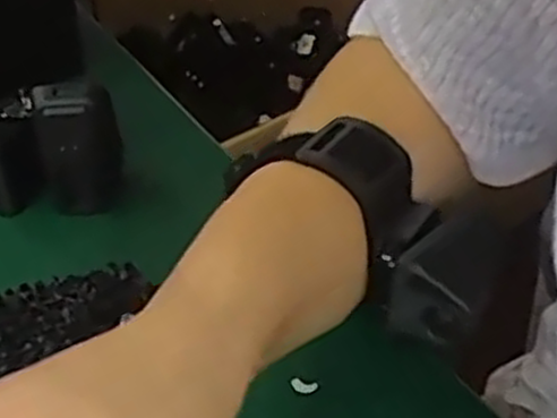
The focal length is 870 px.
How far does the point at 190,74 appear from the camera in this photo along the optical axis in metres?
0.942

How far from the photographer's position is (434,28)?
12.76 inches

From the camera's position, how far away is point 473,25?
31.4 centimetres

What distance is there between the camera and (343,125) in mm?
321

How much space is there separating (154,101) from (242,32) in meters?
0.508

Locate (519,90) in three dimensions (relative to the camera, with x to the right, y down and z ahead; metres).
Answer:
(0.086, -0.043, 0.332)

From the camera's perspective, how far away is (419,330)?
0.296 metres

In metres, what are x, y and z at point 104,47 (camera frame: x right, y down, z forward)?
(-0.123, -0.115, 0.604)

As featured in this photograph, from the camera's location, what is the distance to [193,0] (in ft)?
3.321

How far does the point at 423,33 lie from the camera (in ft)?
1.067

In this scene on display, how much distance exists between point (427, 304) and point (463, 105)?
83mm

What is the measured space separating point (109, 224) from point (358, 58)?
6.67 inches

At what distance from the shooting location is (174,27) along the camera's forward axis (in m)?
1.004

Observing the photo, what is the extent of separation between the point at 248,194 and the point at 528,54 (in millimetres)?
105

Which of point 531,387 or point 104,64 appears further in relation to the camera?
point 104,64

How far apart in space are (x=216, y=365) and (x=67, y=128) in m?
0.229

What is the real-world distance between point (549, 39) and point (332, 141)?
0.076m

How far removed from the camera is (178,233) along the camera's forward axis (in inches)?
18.52

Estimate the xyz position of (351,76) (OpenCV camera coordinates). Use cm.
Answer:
(2.9, -5.4, 35.9)
